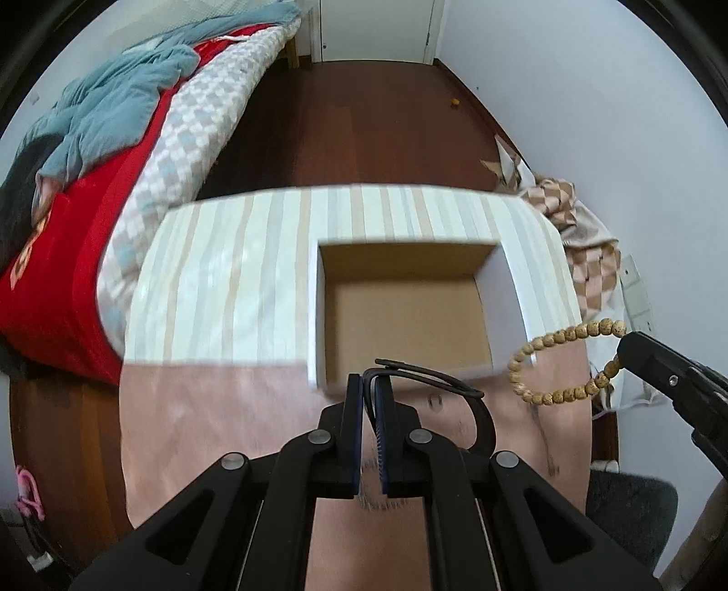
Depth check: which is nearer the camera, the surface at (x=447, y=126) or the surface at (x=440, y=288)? The surface at (x=440, y=288)
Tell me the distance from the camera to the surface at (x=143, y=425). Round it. Roughly 0.21 metres
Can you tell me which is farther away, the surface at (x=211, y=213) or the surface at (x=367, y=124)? The surface at (x=367, y=124)
